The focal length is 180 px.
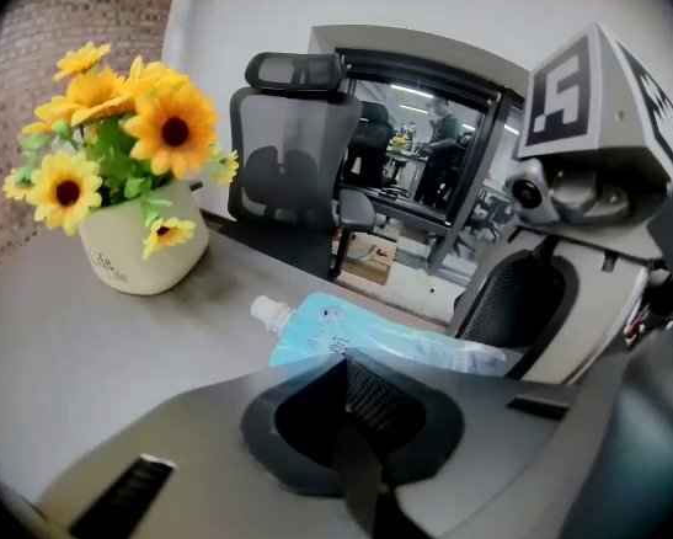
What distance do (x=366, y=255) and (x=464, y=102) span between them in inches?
41.30

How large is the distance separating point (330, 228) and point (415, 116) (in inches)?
31.48

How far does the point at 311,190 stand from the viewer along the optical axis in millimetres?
656

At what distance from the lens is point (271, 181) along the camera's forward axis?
25.81 inches

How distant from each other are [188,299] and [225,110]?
50.97 inches

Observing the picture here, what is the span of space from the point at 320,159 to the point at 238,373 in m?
0.676

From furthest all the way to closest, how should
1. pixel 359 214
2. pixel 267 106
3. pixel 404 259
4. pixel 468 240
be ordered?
pixel 404 259 → pixel 468 240 → pixel 267 106 → pixel 359 214

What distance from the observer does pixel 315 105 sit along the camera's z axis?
506mm

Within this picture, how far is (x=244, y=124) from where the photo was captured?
1.837ft

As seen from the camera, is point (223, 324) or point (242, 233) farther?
point (242, 233)

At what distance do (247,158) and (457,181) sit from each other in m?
1.077

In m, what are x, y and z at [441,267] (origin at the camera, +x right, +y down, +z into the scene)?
(0.734, -0.007, 1.196)

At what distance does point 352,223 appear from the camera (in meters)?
0.370

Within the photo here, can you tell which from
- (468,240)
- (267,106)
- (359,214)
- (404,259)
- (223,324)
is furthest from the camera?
(404,259)

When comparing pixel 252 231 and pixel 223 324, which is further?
pixel 252 231

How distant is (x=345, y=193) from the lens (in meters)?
0.490

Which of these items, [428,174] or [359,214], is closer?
[359,214]

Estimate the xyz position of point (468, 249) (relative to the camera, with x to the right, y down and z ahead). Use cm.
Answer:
(86.8, -12.6, 105.9)

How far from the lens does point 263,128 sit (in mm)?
564

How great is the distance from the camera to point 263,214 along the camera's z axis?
2.384ft

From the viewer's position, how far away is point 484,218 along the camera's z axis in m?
0.911

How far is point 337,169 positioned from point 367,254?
656 millimetres

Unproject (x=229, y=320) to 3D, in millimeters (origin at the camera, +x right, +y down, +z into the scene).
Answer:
(-81, 40, 129)
